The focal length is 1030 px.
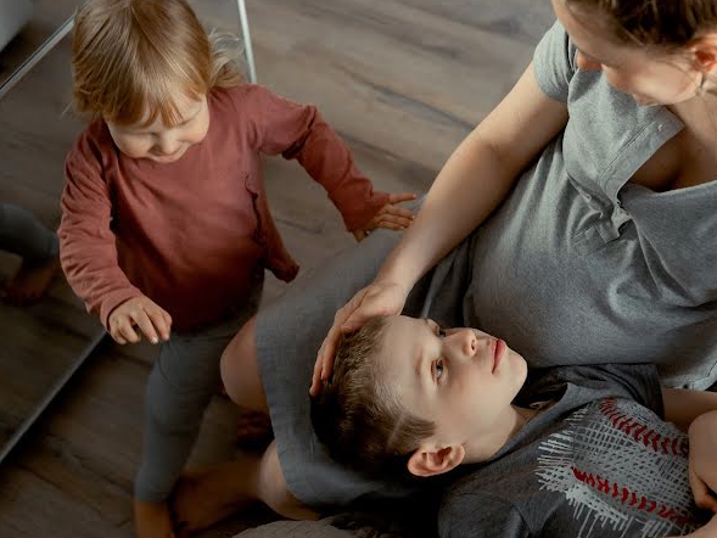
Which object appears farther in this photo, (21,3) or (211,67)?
(21,3)

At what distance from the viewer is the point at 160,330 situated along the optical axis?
4.23ft

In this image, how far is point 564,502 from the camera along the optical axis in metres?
1.19

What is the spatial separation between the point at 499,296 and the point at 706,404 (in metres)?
0.29

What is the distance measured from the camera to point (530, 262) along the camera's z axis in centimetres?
126

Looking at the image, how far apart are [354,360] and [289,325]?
0.14 metres

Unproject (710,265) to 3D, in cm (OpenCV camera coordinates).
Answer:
(39, 0, 112)

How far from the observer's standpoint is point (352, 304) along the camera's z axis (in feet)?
4.20

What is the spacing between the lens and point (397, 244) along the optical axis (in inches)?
53.6

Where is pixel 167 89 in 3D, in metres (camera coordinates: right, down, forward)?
(-0.23, -0.21, 1.21)

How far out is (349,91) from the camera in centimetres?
216

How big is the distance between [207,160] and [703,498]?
0.74 m

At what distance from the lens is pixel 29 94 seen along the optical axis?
1474 millimetres

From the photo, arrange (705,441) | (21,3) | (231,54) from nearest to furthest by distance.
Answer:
(705,441), (231,54), (21,3)

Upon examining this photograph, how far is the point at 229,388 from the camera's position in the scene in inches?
55.0

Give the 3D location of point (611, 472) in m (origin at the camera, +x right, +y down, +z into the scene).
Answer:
(0.30, 0.24, 1.20)

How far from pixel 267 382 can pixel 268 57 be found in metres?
1.10

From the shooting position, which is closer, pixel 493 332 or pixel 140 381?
pixel 493 332

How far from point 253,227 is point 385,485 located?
406 millimetres

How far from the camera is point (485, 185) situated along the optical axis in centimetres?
133

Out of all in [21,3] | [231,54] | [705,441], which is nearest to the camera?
[705,441]

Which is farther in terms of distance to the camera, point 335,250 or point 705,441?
point 335,250

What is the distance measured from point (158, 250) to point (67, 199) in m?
0.14
